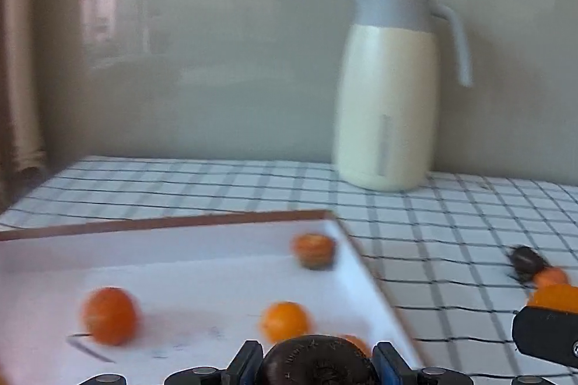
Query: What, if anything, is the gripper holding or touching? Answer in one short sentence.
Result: A dark, rounded object is between the black and blue parts at the bottom edge, but it isn't clear whether it is being gripped.
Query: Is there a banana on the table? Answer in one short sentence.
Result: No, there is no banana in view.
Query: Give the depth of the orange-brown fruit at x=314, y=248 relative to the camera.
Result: 38.0 cm
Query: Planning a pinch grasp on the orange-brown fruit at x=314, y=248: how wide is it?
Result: 3.8 cm
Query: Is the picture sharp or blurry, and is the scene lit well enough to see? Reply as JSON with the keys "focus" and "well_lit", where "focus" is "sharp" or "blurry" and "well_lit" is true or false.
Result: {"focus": "blurry", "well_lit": true}
